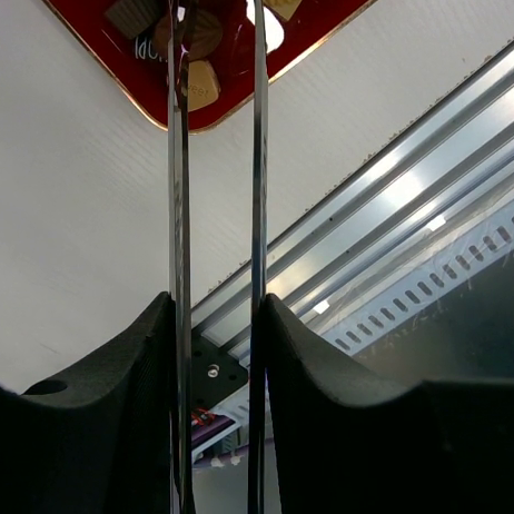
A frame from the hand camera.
The red tray located at (330, 2) lies roughly 6.5in from the fingertips.
The straight-line distance between the gripper tips and the chocolate located at (135, 12) is 5.9in.
